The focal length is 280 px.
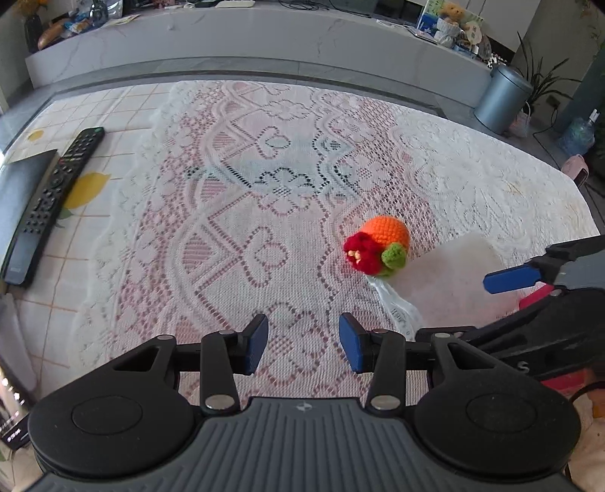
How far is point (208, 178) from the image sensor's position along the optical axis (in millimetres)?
254

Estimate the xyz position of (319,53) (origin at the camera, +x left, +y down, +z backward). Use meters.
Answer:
(-0.073, -1.039, -1.200)

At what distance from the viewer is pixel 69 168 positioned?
22.7cm

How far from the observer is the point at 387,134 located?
329mm

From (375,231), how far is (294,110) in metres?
0.211

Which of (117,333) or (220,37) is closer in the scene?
(117,333)

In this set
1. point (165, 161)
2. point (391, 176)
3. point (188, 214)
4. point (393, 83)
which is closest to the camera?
point (188, 214)

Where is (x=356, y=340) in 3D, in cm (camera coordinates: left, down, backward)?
(-2.1, 3.5, -11.0)

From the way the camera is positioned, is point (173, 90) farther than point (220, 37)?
No

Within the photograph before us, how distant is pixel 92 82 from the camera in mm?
1048

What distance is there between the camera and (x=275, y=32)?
3.590 ft

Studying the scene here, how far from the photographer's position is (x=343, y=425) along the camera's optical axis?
5.4 cm

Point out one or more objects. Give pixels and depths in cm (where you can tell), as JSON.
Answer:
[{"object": "grey marbled low wall", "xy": [264, 38], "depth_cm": 112.1}, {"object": "dark flat slab", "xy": [19, 189]}, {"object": "bag", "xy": [397, 302], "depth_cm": 21.2}, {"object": "long black remote control", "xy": [52, 200]}]

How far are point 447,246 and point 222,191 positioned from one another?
0.726ft

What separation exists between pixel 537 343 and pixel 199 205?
0.846ft

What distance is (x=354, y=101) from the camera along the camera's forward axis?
0.362 m

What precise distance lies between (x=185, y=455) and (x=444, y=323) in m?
0.225

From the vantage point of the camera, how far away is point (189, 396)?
0.530 feet
